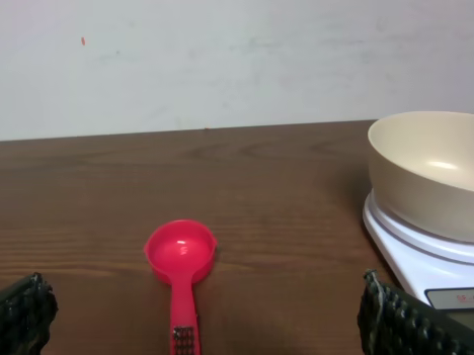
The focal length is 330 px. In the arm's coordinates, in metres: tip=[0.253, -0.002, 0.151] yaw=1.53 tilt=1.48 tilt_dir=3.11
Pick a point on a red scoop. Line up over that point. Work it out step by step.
Red scoop: at (181, 252)
Going straight down, the gripper lands: below the image
Gap right in the image ~ -0.035 m
Gap up in the image ~ 0.182 m
Image right, in the arm's axes = (cos(yaw), sin(yaw)) = (cos(1.53), sin(1.53)) = (0.041, 0.999)
Image up, in the arm's axes = (-sin(yaw), cos(yaw)) = (-0.999, 0.041)
Move = gap right * image right + gap up * image up = -0.035 * (0.041, 0.999) + 0.182 * (-0.999, 0.041) = (-0.183, -0.028) m
New position = tip + move = (0.253, -0.002) + (-0.183, -0.028) = (0.070, -0.030) m
Length of the move = sqrt((-0.183)**2 + (-0.028)**2) = 0.185 m
Lined up before moving (within 0.02 m)? 0.185 >= 0.02, so no
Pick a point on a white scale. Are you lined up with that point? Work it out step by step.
White scale: at (409, 248)
Going straight down, the gripper lands: below the image
Gap right in the image ~ 0.175 m
Gap up in the image ~ 0.159 m
Image right, in the arm's axes = (cos(yaw), sin(yaw)) = (cos(1.53), sin(1.53)) = (0.041, 0.999)
Image up, in the arm's axes = (-sin(yaw), cos(yaw)) = (-0.999, 0.041)
Move = gap right * image right + gap up * image up = 0.175 * (0.041, 0.999) + 0.159 * (-0.999, 0.041) = (-0.152, 0.181) m
New position = tip + move = (0.253, -0.002) + (-0.152, 0.181) = (0.101, 0.179) m
Length of the move = sqrt((-0.152)**2 + 0.181**2) = 0.236 m
Lined up (within 0.02 m)? 0.236 >= 0.02, so no
